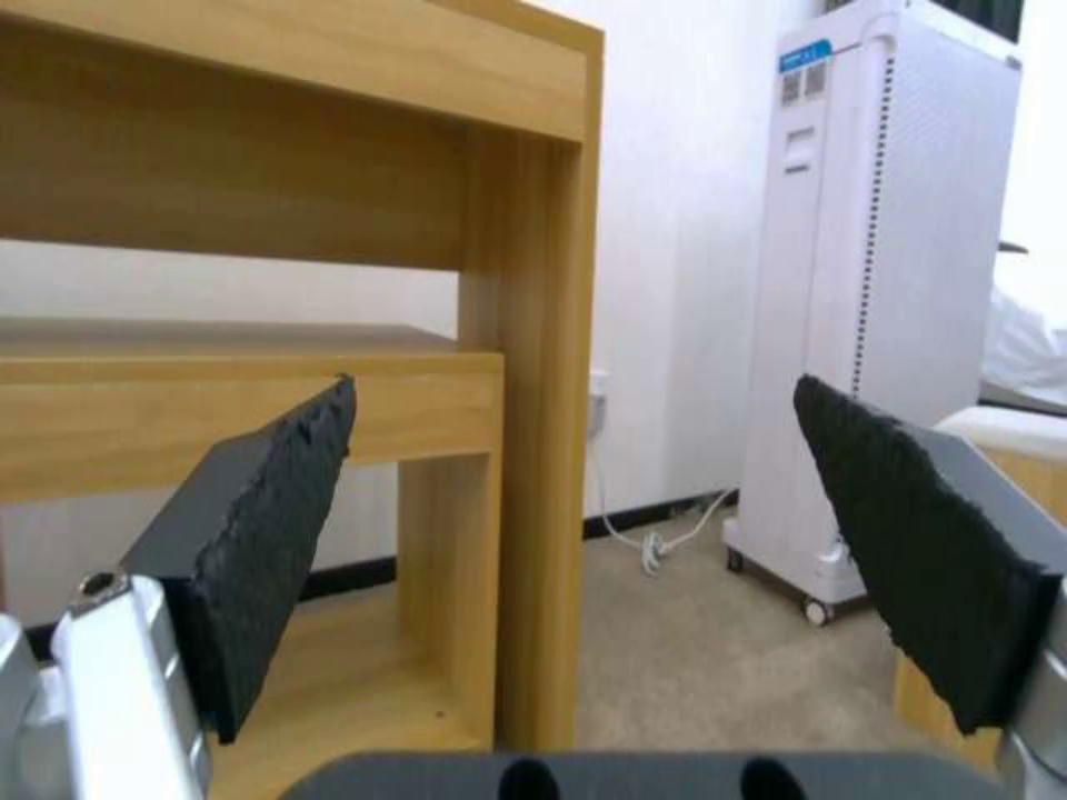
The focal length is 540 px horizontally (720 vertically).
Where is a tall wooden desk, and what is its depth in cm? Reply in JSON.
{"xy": [333, 135], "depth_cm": 78.7}
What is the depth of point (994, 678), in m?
0.076
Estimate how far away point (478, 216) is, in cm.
87.5
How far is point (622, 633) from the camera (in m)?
1.168
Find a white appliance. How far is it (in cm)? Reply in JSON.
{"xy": [890, 278], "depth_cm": 111.9}
